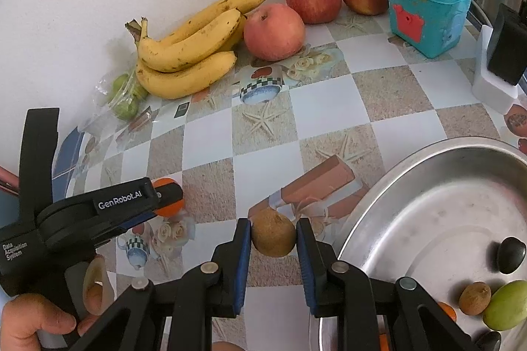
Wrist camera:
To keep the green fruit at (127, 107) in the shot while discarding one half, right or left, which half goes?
right

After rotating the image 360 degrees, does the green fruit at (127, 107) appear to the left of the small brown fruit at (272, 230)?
yes

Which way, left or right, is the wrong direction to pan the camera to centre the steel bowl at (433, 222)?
left

